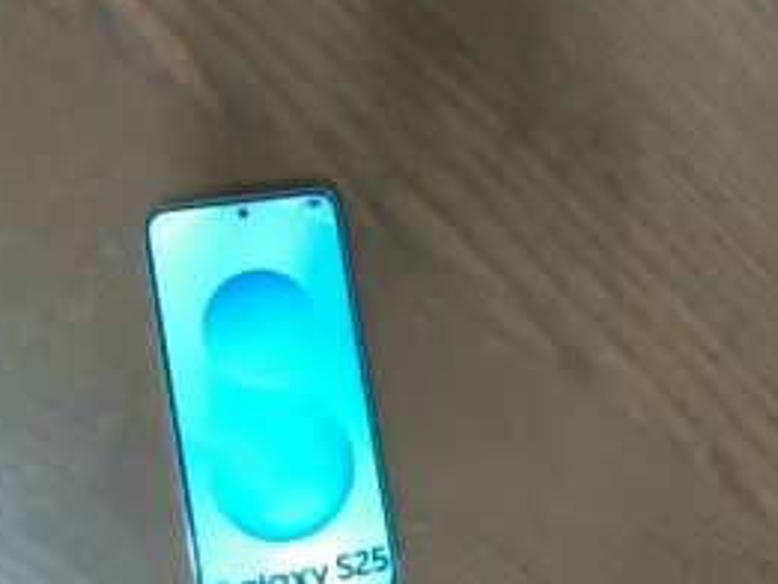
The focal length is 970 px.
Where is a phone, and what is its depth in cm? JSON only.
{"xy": [254, 299], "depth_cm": 33.8}
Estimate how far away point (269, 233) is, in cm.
34.1
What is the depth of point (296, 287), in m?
0.343
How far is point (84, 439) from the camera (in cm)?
32.4
